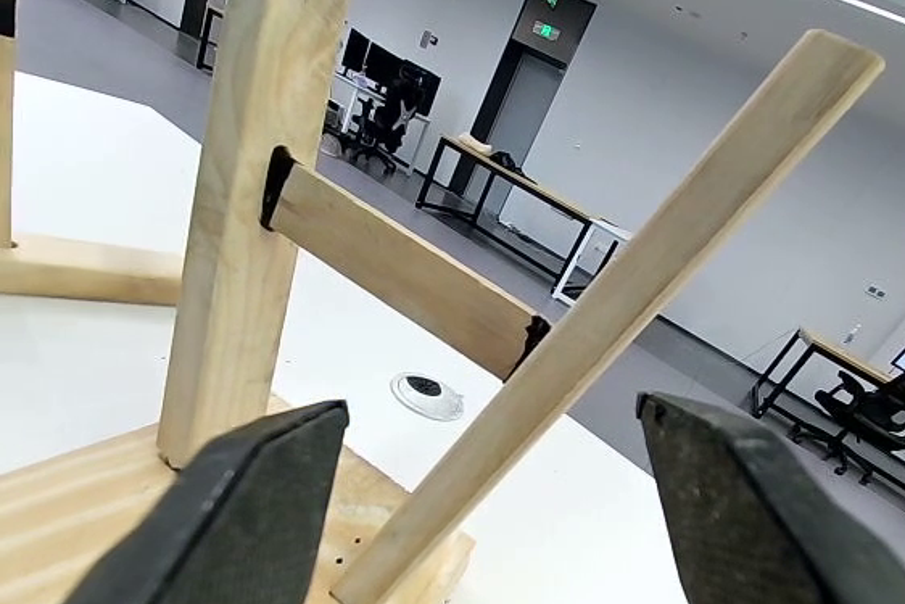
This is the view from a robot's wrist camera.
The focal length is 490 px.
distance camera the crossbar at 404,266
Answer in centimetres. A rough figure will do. Approx. 17 centimetres.
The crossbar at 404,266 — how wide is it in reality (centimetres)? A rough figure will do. Approx. 3 centimetres.
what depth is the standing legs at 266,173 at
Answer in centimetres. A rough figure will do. Approx. 17 centimetres.
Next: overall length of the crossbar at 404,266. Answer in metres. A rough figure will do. Approx. 0.10 metres.
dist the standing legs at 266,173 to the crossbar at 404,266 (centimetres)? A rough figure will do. Approx. 6 centimetres.
